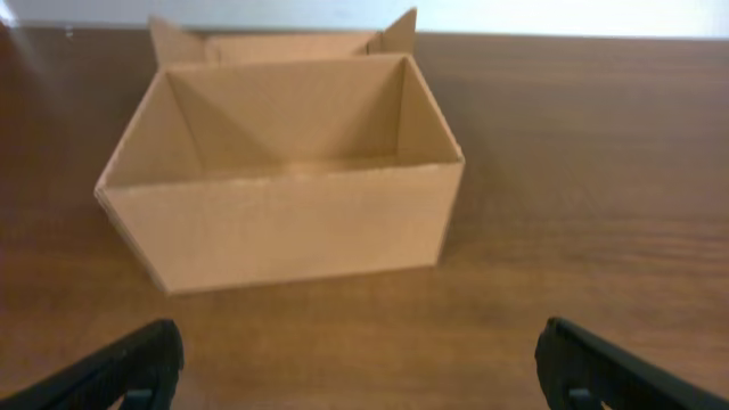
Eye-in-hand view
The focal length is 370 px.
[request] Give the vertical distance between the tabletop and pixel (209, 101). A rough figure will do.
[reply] 7 cm
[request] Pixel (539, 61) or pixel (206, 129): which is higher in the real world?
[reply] pixel (206, 129)
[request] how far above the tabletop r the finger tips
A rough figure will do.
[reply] 14 cm
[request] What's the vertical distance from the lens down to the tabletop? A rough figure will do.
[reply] 24 cm
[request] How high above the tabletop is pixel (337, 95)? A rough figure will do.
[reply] 7 cm
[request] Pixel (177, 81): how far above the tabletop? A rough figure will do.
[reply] 9 cm
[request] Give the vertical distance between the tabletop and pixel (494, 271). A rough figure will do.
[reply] 0 cm
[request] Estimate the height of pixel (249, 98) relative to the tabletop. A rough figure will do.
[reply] 7 cm
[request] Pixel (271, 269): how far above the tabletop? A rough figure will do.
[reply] 2 cm
